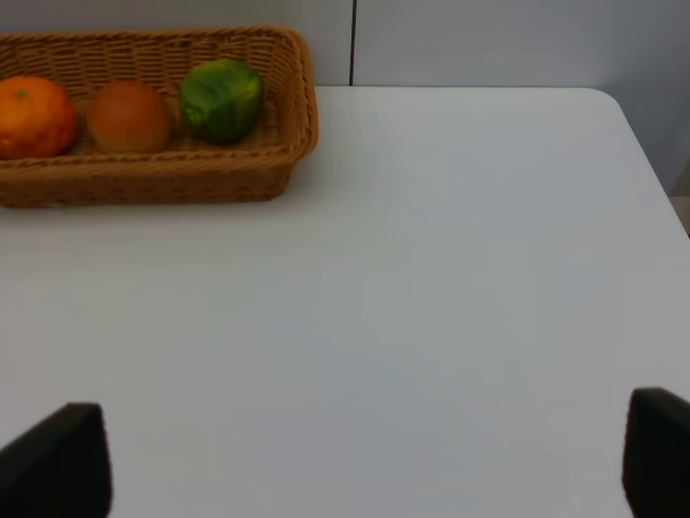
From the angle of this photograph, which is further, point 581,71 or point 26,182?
point 581,71

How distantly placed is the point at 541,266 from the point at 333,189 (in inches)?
7.08

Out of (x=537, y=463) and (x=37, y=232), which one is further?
(x=37, y=232)

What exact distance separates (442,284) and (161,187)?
0.228 m

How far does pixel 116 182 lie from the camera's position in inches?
19.41

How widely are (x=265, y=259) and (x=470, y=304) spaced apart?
15.7 centimetres

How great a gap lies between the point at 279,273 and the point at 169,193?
11.3cm

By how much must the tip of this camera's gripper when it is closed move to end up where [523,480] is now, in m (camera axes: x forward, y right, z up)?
(0.262, 0.101, -0.096)

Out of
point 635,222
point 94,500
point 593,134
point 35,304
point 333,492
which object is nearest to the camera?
point 94,500

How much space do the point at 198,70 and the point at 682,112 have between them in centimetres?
47.8

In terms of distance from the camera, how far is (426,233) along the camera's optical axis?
516mm

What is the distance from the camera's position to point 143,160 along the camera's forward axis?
47.9 cm

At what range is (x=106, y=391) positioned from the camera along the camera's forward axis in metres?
0.415

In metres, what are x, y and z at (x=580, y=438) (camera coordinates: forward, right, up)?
(0.401, 0.145, -0.107)

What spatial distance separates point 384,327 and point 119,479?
19.2 cm

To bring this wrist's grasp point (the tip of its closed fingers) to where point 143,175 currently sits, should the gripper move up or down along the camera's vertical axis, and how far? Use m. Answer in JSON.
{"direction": "up", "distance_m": 0.095}

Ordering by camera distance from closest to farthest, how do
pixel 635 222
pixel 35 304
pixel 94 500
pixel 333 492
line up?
1. pixel 94 500
2. pixel 333 492
3. pixel 35 304
4. pixel 635 222

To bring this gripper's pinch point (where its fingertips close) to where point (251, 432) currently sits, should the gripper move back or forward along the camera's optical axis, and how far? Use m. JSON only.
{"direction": "forward", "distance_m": 0.278}

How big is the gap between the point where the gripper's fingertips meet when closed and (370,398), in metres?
0.301

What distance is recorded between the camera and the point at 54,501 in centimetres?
10.0

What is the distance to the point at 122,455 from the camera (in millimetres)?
386

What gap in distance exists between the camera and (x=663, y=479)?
0.347ft

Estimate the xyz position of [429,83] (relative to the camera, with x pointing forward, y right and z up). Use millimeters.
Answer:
(638, 85, 176)

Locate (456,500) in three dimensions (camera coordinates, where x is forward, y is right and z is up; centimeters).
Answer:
(37.3, 6.5, -13.5)

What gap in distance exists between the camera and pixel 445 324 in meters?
0.457

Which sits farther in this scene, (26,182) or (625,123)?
(625,123)

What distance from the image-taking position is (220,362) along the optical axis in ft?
1.416
